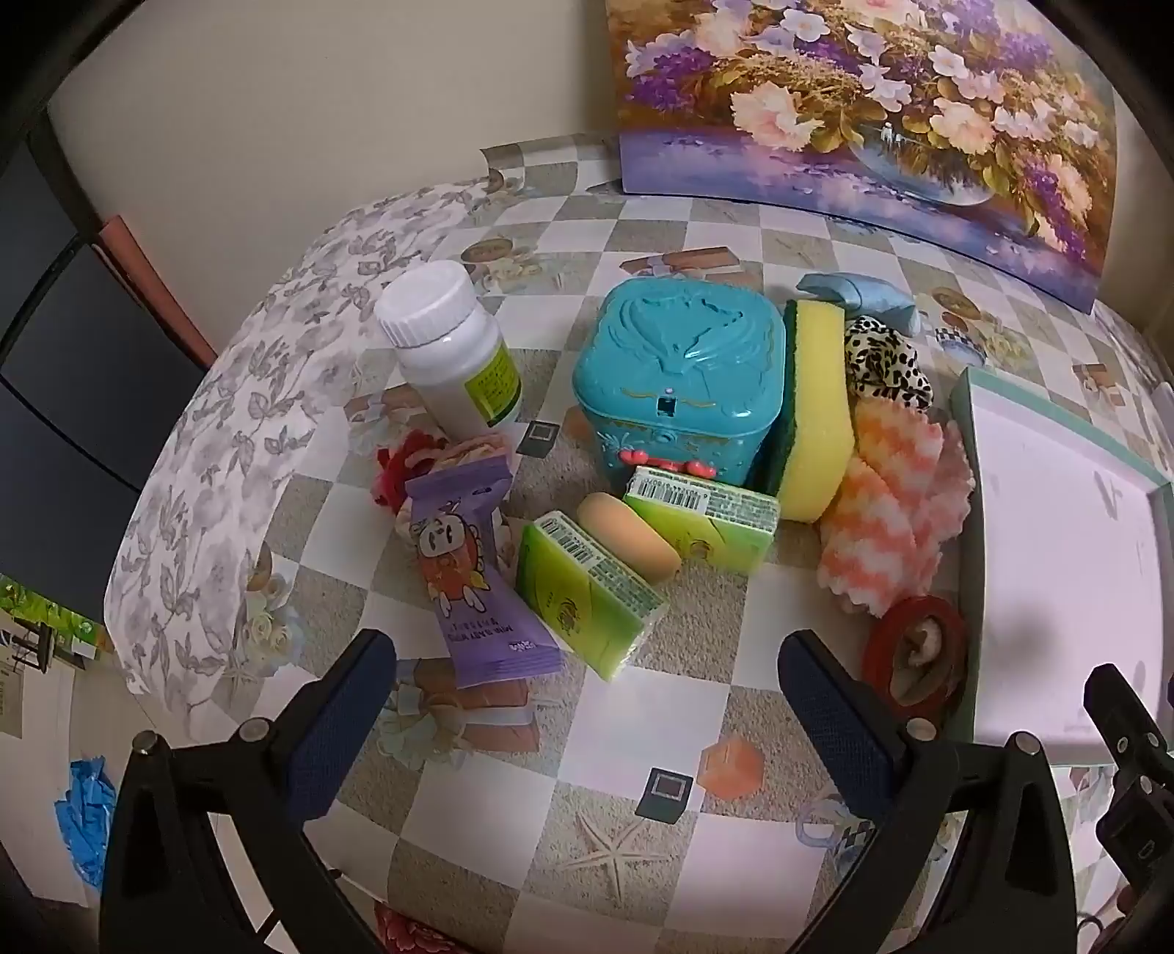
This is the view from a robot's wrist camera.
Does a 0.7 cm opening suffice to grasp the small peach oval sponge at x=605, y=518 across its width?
no
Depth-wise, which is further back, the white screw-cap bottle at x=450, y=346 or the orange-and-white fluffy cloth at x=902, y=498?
That's the white screw-cap bottle.
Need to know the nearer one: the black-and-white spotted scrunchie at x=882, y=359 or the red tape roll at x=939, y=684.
The closer one is the red tape roll.
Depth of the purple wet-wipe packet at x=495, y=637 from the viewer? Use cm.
Its depth is about 17.7 cm.
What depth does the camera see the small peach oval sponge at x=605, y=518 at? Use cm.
Maybe 18.0 cm.
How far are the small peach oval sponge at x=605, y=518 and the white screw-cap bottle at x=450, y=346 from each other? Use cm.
Roughly 11.2 cm.
